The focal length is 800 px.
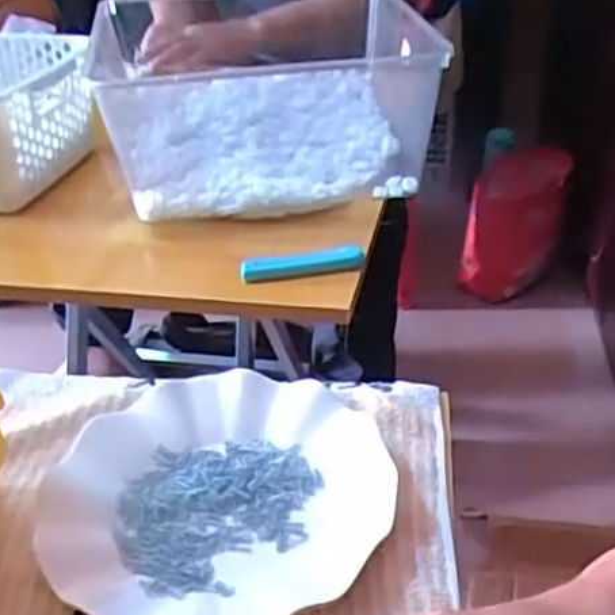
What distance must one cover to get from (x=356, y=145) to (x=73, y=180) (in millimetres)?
288

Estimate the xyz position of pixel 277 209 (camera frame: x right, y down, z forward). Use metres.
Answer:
(-0.027, -0.087, 0.725)

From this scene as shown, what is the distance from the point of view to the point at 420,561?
1.301 ft

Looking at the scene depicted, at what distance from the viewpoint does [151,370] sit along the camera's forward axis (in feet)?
4.186

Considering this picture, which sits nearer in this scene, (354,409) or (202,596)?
(202,596)

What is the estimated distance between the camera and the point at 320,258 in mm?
660

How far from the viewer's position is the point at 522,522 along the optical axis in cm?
104.0

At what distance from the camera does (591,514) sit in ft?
3.432

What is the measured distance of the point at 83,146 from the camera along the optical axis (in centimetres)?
83.4

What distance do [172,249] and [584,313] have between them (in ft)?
3.173

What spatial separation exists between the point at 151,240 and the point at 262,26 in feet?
1.860

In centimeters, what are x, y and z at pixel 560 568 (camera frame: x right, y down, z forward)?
(31.4, 32.5, 96.9)

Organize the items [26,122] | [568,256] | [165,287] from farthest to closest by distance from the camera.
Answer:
[568,256] → [26,122] → [165,287]

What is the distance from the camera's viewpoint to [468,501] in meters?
1.077

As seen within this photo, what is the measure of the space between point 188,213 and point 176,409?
0.267 meters

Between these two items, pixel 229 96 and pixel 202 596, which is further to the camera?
pixel 229 96

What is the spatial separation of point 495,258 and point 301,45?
534 mm

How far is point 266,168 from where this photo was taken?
0.756 metres

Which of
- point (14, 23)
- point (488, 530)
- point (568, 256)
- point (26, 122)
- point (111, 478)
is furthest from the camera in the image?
point (14, 23)

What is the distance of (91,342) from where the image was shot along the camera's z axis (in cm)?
120.5

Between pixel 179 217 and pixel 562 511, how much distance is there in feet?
2.203

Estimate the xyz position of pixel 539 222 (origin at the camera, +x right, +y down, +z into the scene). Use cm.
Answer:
(43.5, -15.8, 148.8)

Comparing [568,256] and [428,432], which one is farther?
[568,256]
